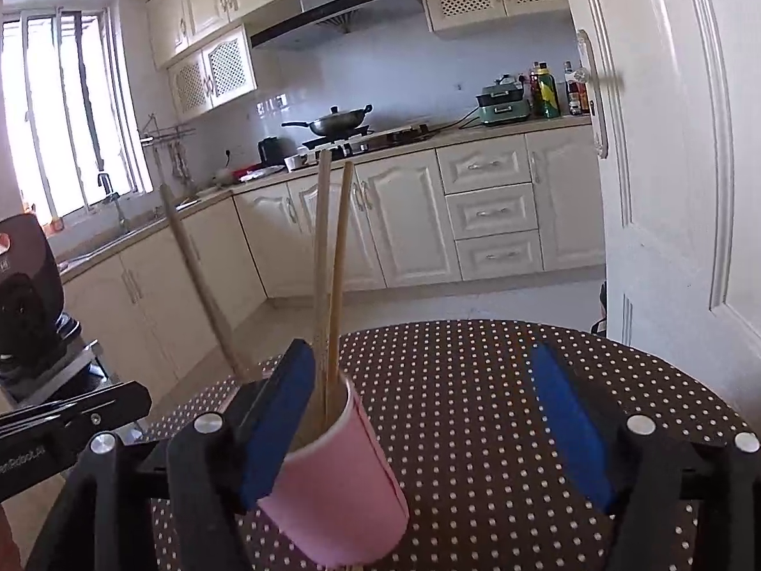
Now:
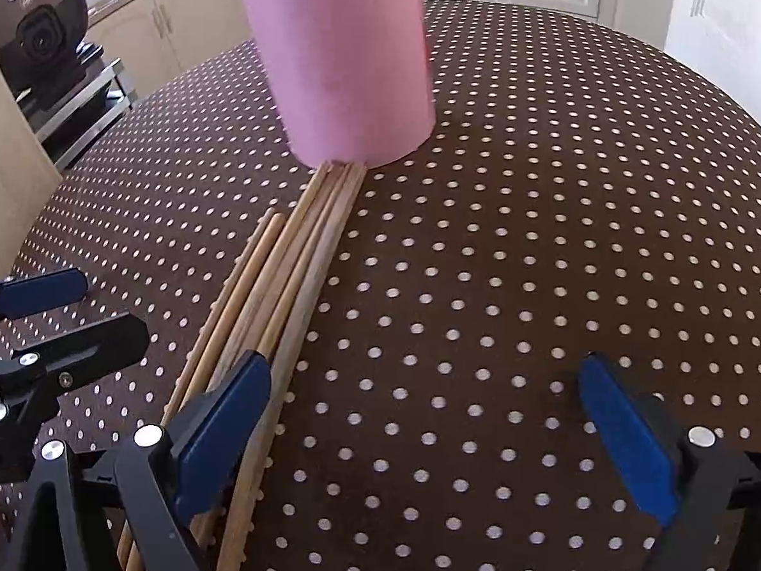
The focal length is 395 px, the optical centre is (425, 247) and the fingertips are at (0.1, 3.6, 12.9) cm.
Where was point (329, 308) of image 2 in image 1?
out of view
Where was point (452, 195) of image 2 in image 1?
out of view
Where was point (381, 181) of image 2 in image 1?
out of view
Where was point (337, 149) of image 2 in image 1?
[338, 557]
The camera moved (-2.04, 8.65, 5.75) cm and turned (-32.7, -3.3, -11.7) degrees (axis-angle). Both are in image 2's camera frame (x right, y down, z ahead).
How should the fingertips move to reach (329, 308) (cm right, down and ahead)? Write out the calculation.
In image 1: out of view, so can't triangulate
Estimated depth ≈ 13.1 cm
Right of the camera = (x - centre x) · depth / focal length = (329 - 425) · 13.1 / 395 = -3.2 cm
Down from the camera = (y - centre y) · depth / focal length = (308 - 247) · 13.1 / 395 = 2.0 cm
From the fingertips = (right, down, depth) - fingertips = (-3.2, 2.0, 13.1) - (0.1, 3.6, 12.9) = (-3.3, -1.6, 0.2) cm
Would the fingertips close on that exact spot? maybe
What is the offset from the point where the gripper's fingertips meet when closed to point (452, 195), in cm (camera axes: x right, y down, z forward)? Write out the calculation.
In image 1: out of view, so can't triangulate
Estimated depth ≈ 16.0 cm
Right of the camera = (x - centre x) · depth / focal length = (452 - 425) · 16.0 / 395 = 1.1 cm
Down from the camera = (y - centre y) · depth / focal length = (195 - 247) · 16.0 / 395 = -2.1 cm
From the fingertips = (right, down, depth) - fingertips = (1.1, -2.1, 16.0) - (0.1, 3.6, 12.9) = (1.0, -5.7, 3.1) cm
Would the fingertips close on that exact spot? no
